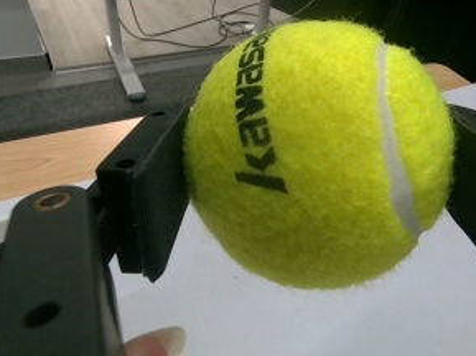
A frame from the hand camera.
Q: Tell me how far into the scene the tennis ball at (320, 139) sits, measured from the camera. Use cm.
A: 7.3
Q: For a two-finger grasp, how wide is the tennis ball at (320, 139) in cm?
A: 6.6
